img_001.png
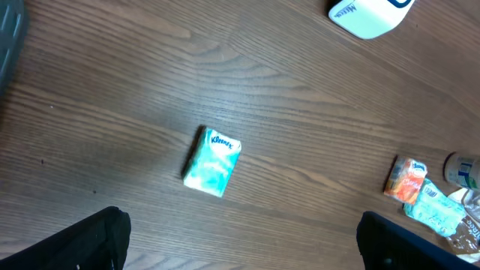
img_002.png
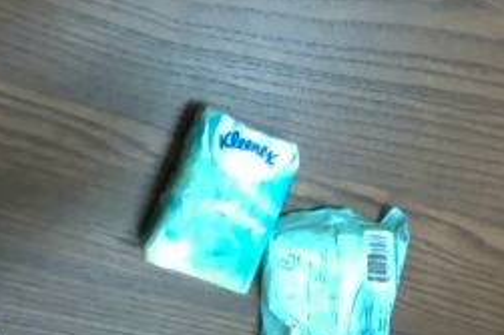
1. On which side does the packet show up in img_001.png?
Right
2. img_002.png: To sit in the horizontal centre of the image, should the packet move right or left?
Left
